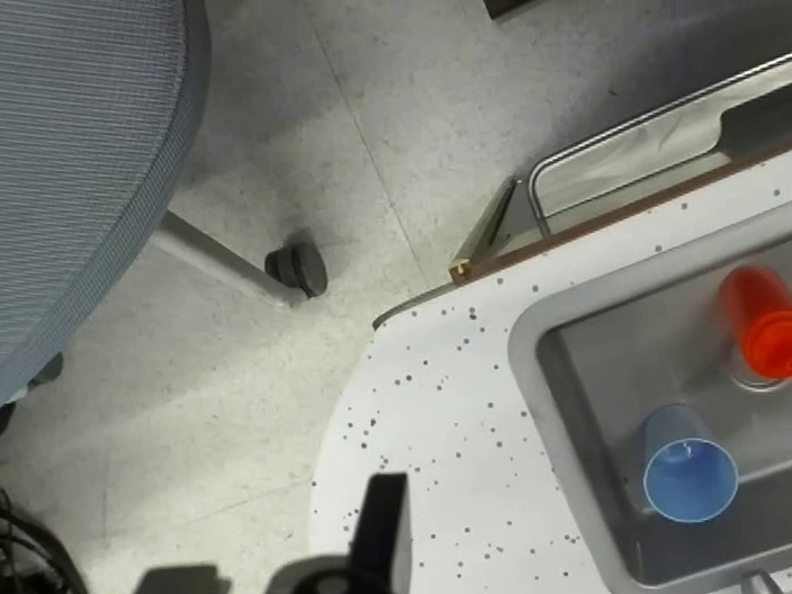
**How wide does the hand have to open to take the light-blue cup, in centimeters? Digits only.**
5.0

**How far is the light-blue cup from me, looking through this camera, in centimeters? Digits only.**
45.2

